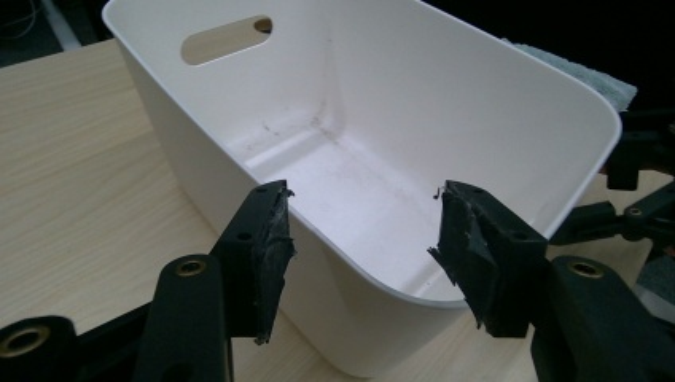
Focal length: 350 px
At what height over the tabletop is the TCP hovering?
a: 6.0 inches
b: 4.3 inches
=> a
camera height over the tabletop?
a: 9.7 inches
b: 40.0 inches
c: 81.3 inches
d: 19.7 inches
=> a
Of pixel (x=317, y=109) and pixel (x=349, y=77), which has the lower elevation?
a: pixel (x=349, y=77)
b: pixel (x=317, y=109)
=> b
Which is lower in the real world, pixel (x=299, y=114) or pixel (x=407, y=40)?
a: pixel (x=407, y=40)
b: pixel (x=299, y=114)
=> b
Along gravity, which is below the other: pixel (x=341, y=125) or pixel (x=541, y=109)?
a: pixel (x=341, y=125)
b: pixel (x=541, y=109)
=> a
